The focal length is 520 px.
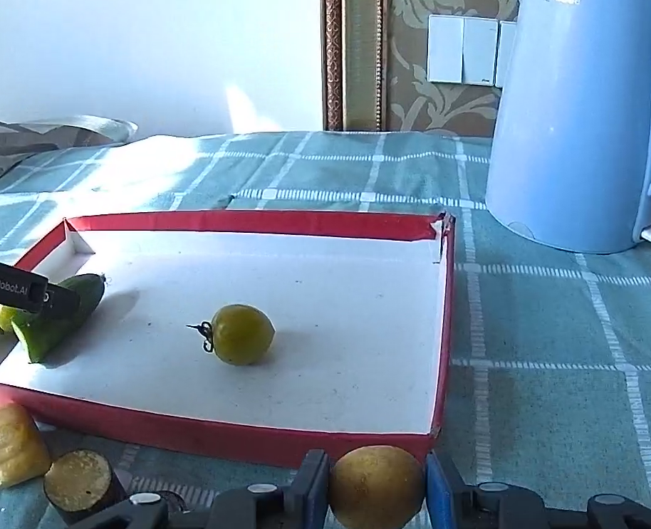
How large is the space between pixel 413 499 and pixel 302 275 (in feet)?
0.831

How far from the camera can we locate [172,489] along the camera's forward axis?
22.9cm

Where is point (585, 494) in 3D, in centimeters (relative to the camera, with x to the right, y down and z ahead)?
(12.2, 10.6, 21.3)

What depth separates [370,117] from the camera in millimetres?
682

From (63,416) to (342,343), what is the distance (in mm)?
164

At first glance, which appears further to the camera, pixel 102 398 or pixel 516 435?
pixel 102 398

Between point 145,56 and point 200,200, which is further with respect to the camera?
point 145,56

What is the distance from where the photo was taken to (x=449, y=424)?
0.258 metres

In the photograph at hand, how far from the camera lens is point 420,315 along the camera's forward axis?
322mm

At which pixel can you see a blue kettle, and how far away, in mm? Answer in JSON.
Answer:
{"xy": [587, 103], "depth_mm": 351}

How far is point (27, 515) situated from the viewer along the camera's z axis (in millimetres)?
217

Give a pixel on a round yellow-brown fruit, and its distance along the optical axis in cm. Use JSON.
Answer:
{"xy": [377, 489], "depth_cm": 11.6}

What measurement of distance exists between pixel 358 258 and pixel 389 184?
15.3cm

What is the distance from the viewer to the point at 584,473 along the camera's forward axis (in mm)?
223

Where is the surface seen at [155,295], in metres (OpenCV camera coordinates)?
(-0.119, 0.019, 0.361)

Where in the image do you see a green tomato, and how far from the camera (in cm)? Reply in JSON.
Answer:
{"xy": [242, 333], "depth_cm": 28.4}

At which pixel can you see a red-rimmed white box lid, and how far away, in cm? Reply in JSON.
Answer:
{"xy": [267, 221], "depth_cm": 38.5}

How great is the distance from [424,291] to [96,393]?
21.3cm

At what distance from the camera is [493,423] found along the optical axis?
256 mm

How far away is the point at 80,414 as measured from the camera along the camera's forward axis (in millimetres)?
243

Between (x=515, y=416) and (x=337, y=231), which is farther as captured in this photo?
(x=337, y=231)
